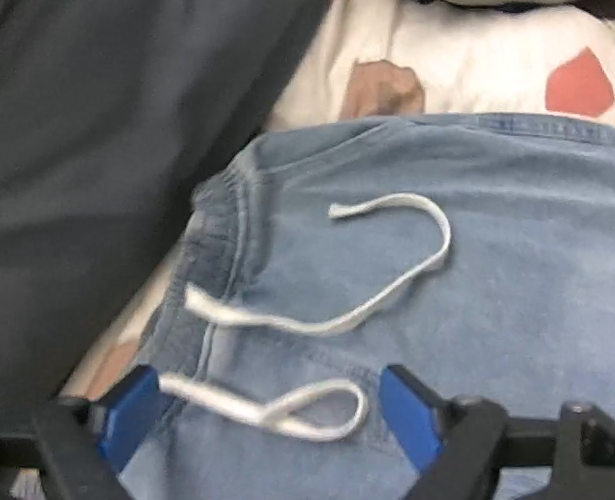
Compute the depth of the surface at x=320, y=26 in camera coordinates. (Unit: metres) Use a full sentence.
Looking through the camera, the surface at x=320, y=26 is about 0.408 metres away.
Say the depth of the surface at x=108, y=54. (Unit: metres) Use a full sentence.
The depth of the surface at x=108, y=54 is 0.310 metres.
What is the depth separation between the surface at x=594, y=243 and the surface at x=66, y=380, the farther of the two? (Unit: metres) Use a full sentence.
The distance from the camera to the surface at x=66, y=380 exceeds that to the surface at x=594, y=243 by 0.054 metres.
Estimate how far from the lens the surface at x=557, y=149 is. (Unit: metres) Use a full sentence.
The surface at x=557, y=149 lies at roughly 0.330 metres from the camera.
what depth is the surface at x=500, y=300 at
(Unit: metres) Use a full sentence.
The surface at x=500, y=300 lies at roughly 0.300 metres from the camera.
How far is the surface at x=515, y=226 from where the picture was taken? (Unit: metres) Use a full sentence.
The range from the camera to the surface at x=515, y=226 is 0.322 metres.
